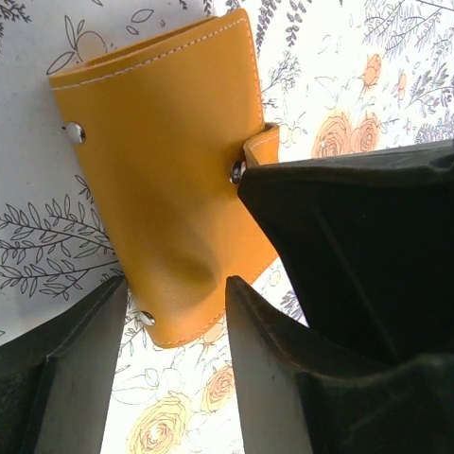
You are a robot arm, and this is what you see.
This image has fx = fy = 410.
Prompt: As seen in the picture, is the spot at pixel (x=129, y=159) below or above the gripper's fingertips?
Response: Above

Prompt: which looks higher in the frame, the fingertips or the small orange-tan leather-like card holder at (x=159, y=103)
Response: The small orange-tan leather-like card holder at (x=159, y=103)

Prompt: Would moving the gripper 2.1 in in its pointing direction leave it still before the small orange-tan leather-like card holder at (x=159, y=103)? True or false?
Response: False

